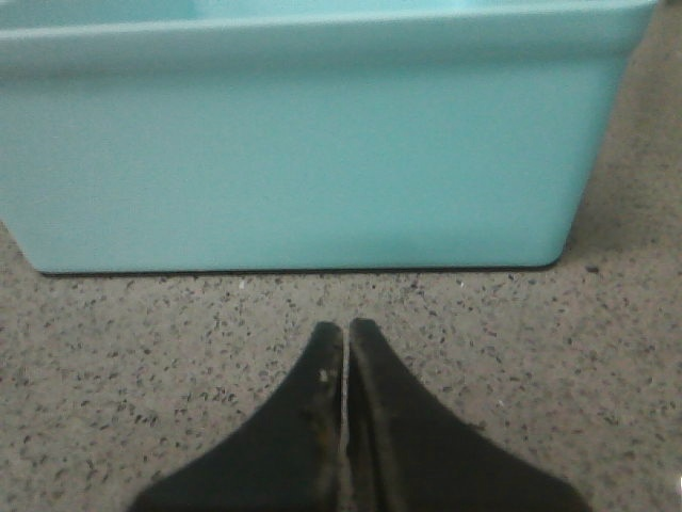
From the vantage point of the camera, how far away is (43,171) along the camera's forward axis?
0.19 metres

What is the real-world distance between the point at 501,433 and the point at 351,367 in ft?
0.27

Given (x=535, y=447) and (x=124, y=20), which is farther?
(x=124, y=20)

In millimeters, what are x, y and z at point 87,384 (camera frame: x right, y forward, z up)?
(-86, 180, -51)

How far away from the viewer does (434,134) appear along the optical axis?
6.88 inches

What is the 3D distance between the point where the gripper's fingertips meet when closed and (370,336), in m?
0.02

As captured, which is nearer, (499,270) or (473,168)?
(473,168)

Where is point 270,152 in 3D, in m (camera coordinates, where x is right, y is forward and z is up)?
(-0.025, 0.181, 0.029)

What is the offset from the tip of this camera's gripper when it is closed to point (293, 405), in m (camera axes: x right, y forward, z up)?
(-0.007, -0.040, 0.008)

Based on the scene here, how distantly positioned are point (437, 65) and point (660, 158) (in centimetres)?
19.8

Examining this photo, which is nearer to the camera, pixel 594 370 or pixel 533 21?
pixel 533 21

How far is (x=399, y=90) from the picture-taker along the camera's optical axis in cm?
16.5

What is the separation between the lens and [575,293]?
0.674 ft

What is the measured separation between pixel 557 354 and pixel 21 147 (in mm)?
198

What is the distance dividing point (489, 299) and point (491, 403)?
4.8 cm

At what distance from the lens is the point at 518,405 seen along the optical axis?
0.544 ft

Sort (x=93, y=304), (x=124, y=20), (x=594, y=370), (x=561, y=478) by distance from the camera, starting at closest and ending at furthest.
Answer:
(x=561, y=478), (x=594, y=370), (x=93, y=304), (x=124, y=20)

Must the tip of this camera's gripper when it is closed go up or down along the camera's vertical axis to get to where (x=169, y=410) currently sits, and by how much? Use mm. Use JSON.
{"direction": "down", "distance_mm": 23}

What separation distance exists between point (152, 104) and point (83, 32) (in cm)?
2.7

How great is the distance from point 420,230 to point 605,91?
0.252 feet

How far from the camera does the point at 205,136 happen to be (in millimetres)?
178

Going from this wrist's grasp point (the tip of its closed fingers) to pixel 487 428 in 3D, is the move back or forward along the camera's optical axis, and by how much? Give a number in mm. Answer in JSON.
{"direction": "forward", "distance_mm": 43}

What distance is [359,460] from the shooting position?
0.09m

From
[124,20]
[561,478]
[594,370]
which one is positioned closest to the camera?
[561,478]

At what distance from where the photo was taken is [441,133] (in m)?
0.17

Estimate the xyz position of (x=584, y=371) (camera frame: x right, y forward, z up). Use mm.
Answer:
(80, 175, -45)

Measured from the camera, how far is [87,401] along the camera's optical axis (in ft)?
0.57
